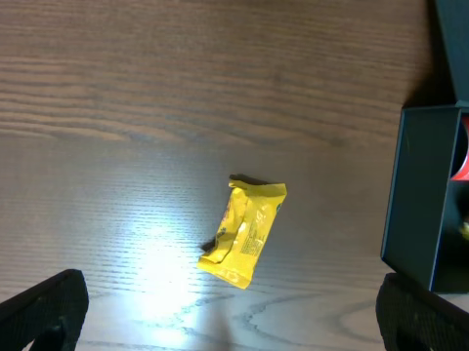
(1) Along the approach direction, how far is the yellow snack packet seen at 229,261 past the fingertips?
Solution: It's 19.4cm.
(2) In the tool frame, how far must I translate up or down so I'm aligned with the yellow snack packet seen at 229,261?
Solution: Move the gripper 15.9cm down.
